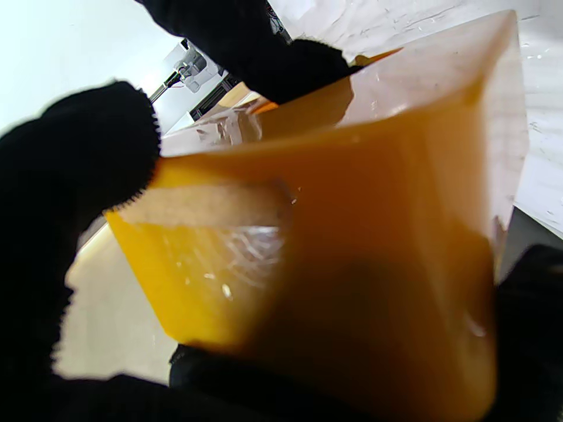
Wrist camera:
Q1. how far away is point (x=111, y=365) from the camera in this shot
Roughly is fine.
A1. 0.80 metres

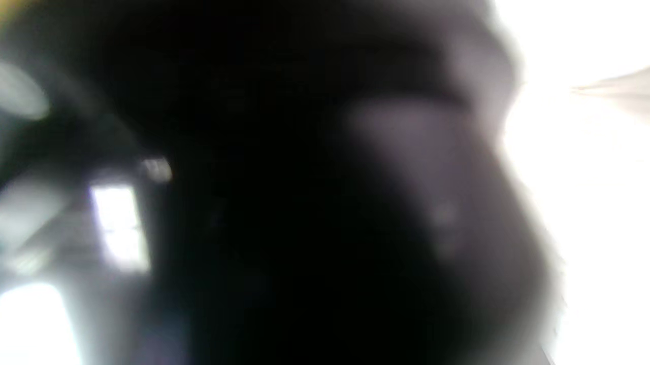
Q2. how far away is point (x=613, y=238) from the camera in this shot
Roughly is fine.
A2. 0.19 metres

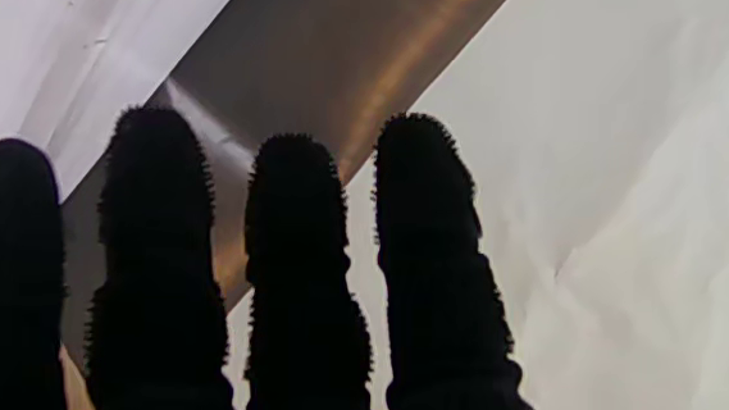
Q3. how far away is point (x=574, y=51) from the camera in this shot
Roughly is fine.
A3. 0.62 metres

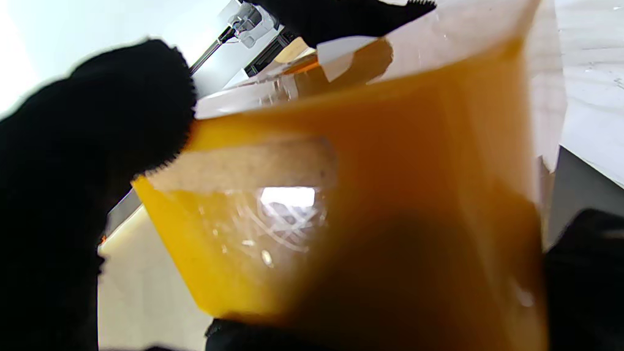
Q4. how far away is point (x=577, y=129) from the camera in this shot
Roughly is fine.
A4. 0.43 metres

